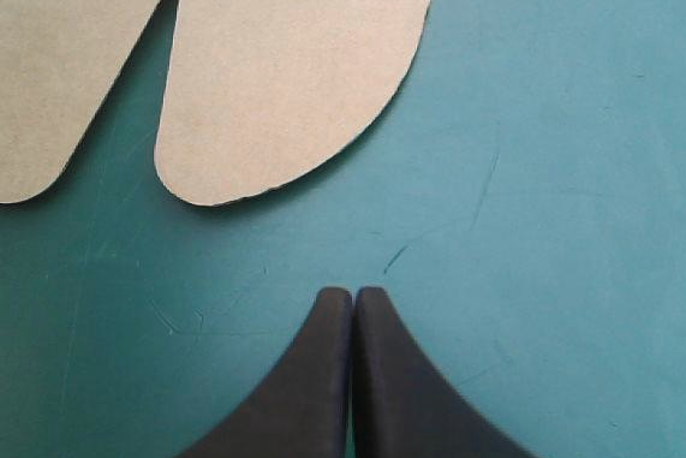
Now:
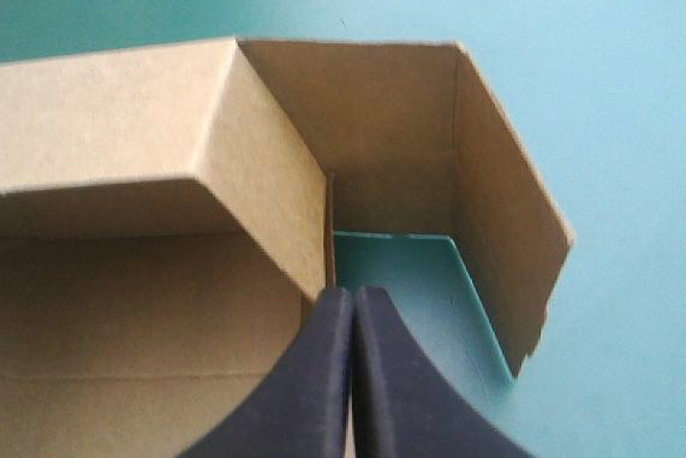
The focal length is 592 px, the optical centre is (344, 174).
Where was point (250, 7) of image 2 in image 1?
out of view
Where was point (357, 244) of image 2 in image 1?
out of view
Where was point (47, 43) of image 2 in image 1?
out of view
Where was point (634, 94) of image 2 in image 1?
out of view
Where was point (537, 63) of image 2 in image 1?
out of view
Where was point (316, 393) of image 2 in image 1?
on the gripper
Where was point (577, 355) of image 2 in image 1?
out of view
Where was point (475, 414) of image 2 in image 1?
on the gripper
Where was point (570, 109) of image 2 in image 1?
out of view
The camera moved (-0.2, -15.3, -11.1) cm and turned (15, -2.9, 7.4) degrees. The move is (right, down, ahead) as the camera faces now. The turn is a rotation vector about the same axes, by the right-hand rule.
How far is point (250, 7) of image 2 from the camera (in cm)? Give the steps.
Match in image 1: out of view, so can't triangulate
Depth ≈ 55.0 cm
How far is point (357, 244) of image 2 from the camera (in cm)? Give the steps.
Match in image 1: out of view, so can't triangulate
Depth ≈ 41.7 cm
